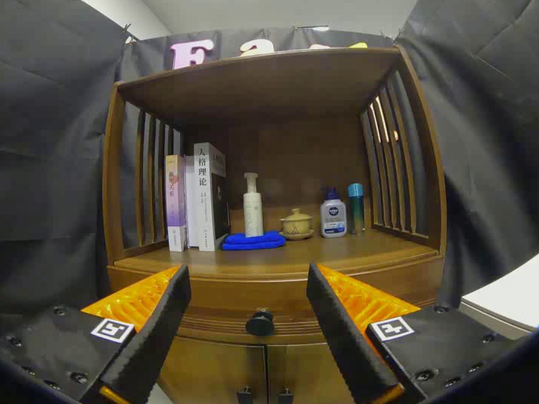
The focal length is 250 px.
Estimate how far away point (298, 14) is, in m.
1.866
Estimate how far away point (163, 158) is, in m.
0.591
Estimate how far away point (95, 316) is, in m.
0.065
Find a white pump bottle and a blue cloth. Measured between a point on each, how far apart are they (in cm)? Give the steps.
White pump bottle: pixel (251, 197), depth ~ 58.9 cm
Blue cloth: pixel (268, 240), depth ~ 50.6 cm
Offset across the image ~ 10.5 cm
Depth offset = 58.9 - 50.6 = 8.3 cm
Total distance = sqrt(offset across the image**2 + depth offset**2) = sqrt(10.5**2 + 8.3**2) = 13.4 cm
